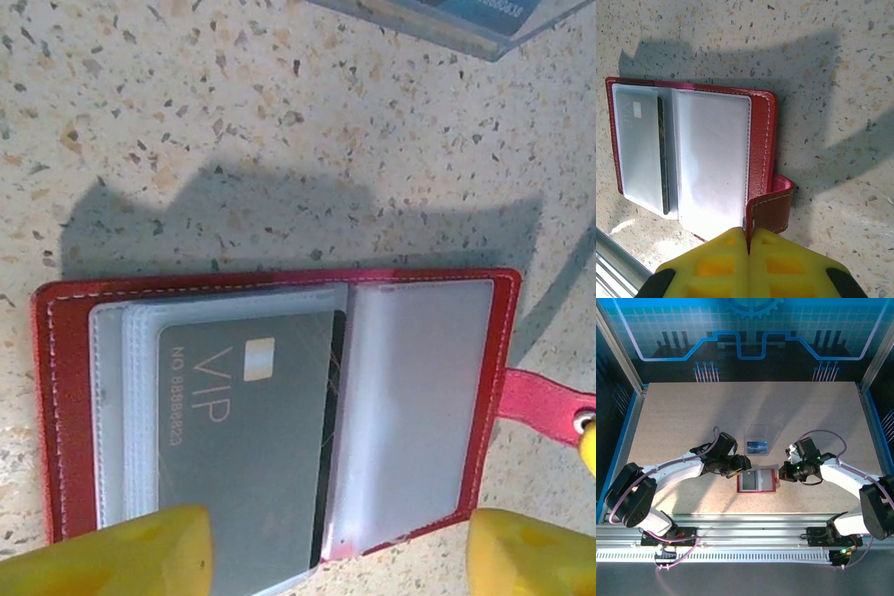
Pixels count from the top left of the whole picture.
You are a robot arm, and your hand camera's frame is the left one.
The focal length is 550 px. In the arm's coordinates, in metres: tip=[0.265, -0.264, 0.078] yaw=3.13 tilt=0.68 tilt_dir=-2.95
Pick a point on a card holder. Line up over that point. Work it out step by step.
Card holder: at (423, 400)
Going straight down, the gripper lands at: (201, 417)
Error right in the image ≈ 0.080 m
Error up in the image ≈ -0.021 m, after correcting for the viewing angle (in raw pixels, the point is above the landing spot)
Image right, in the arm's axes = (cos(yaw), sin(yaw)) = (cos(3.13), sin(3.13)) = (-1.000, 0.012)
Image up, in the arm's axes = (-sin(yaw), cos(yaw)) = (-0.012, -1.000)
Move = error right * image right + error up * image up = 0.080 * (-1.000, 0.012) + (-0.021) * (-0.012, -1.000) = (-0.080, 0.022) m
New position = tip + move = (0.265, -0.264) + (-0.080, 0.022) = (0.185, -0.242) m
Distance to move = sqrt((-0.080)^2 + 0.022^2) = 0.083 m
Lined up already (within 0.02 m)? 0.083 >= 0.02, so no
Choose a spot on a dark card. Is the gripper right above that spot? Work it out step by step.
Dark card: at (250, 449)
Going straight down, the gripper lands at: (201, 417)
Error right in the image ≈ 0.012 m
Error up in the image ≈ -0.015 m
Image right, in the arm's axes = (cos(yaw), sin(yaw)) = (cos(3.13), sin(3.13)) = (-1.000, 0.012)
Image up, in the arm's axes = (-sin(yaw), cos(yaw)) = (-0.012, -1.000)
Move = error right * image right + error up * image up = 0.012 * (-1.000, 0.012) + (-0.015) * (-0.012, -1.000) = (-0.012, 0.015) m
New position = tip + move = (0.265, -0.264) + (-0.012, 0.015) = (0.253, -0.249) m
Distance to move = sqrt((-0.012)^2 + 0.015^2) = 0.019 m
Lined up (within 0.02 m)? 0.019 < 0.02, so yes
